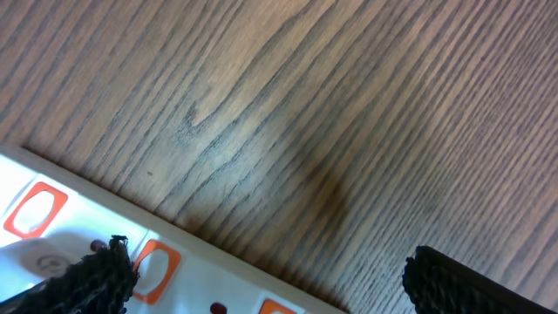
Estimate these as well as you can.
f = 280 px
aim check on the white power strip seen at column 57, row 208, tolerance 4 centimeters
no
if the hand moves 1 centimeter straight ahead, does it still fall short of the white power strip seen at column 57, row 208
yes
